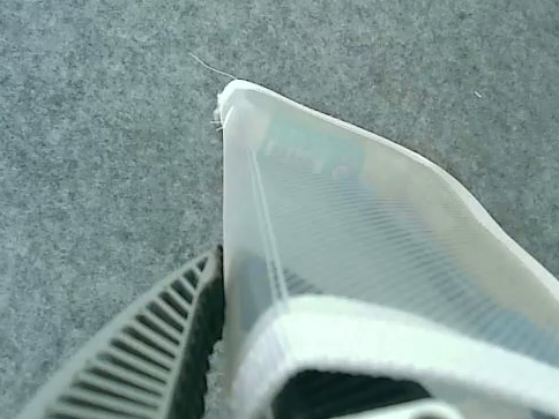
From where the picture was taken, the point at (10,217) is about 25 centimeters away.
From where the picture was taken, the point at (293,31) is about 29 centimeters away.
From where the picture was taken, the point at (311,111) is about 29 centimeters away.
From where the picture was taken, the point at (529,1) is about 33 centimeters away.
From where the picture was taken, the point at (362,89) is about 29 centimeters away.
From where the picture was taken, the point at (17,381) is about 25 centimeters away.
